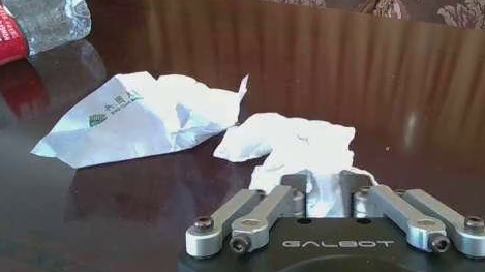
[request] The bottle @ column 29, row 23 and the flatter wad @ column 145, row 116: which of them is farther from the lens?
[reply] the bottle
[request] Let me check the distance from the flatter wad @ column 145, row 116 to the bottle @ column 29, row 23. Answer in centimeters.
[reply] about 19.1 centimeters
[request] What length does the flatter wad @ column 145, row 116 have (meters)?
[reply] about 0.130 meters
